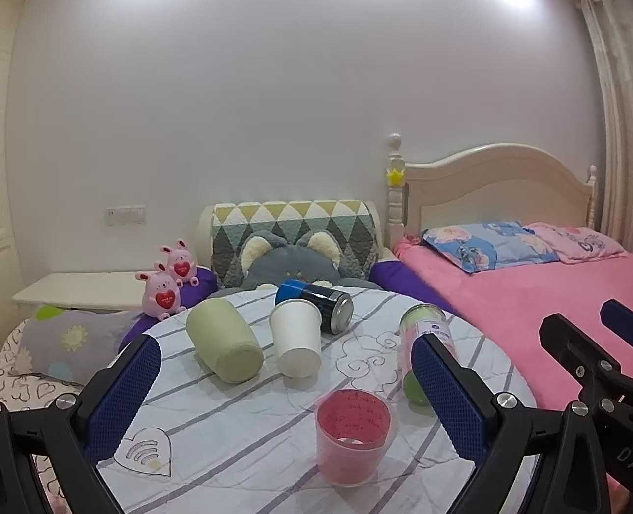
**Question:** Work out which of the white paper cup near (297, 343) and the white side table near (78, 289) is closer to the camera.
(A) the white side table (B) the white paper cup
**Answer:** (B)

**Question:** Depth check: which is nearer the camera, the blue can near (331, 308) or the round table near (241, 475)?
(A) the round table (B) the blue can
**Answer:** (A)

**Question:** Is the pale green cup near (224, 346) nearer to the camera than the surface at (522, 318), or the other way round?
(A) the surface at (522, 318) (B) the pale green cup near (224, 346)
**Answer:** (B)

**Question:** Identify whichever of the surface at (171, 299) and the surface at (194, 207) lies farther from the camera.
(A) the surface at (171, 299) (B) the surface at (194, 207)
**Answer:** (B)

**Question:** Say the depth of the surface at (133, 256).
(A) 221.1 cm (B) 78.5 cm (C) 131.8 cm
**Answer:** (C)

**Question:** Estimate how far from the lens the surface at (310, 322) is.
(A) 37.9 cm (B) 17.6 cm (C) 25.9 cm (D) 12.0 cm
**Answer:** (A)

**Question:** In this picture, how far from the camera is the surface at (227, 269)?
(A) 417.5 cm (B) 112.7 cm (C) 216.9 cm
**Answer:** (B)

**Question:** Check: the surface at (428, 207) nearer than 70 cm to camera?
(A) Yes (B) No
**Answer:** (B)

